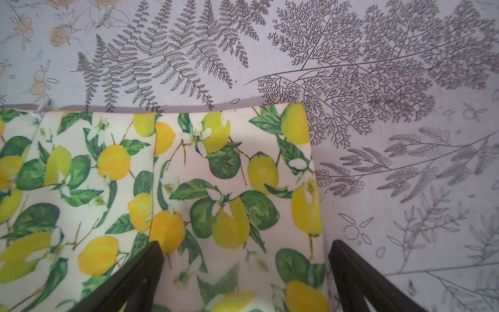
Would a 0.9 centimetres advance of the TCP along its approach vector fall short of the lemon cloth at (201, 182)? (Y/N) Y.
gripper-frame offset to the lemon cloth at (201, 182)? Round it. It's 3 centimetres left, 3 centimetres up and 2 centimetres forward.
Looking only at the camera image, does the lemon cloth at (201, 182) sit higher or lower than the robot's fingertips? The lemon cloth at (201, 182) is higher in the camera image.
